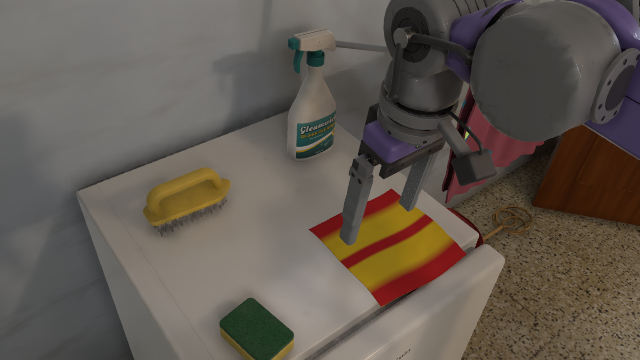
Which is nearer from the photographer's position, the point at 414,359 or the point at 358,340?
the point at 358,340

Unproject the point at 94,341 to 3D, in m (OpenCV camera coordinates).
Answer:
(-0.555, 0.398, 1.282)

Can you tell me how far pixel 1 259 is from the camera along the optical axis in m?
0.99

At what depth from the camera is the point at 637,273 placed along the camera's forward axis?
200.7 cm

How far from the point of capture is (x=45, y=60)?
32.83 inches

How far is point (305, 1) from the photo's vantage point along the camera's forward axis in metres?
1.10

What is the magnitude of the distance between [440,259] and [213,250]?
38.7 centimetres

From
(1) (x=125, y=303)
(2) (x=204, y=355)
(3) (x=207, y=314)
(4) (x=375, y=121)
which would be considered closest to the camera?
(4) (x=375, y=121)

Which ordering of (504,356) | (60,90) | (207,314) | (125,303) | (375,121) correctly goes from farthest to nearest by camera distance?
(504,356) → (125,303) → (60,90) → (207,314) → (375,121)

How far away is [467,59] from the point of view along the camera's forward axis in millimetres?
353

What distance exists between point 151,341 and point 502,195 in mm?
1788

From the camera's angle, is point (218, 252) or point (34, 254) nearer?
point (218, 252)

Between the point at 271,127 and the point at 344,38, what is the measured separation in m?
0.29

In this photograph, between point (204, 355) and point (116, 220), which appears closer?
point (204, 355)

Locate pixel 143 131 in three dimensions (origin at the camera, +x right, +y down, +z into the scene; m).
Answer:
(-0.348, -0.096, 1.026)

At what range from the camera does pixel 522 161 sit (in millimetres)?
2446

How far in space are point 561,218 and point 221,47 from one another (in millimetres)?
1751

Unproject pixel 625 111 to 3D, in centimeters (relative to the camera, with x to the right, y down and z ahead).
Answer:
(19.4, -4.3, 33.0)

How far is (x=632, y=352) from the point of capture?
1747mm

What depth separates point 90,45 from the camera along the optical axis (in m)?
0.87

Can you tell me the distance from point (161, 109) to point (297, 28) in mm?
340

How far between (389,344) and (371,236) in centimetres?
20.7

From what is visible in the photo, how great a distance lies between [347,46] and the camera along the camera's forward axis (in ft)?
3.31
